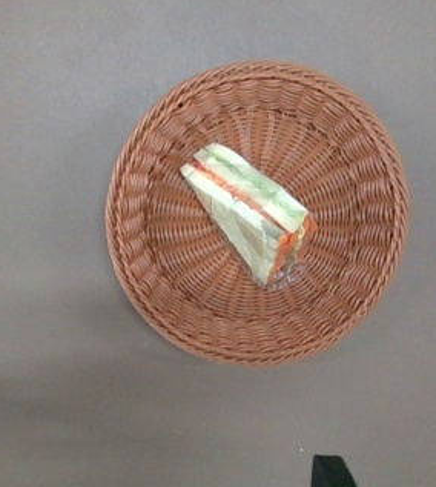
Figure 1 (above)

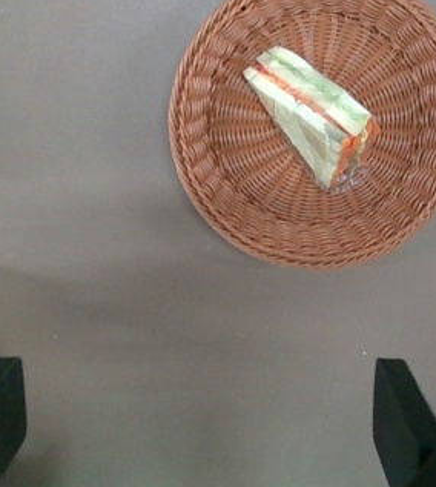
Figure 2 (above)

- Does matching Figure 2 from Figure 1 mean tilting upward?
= no
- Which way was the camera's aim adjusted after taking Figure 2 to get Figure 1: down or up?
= up
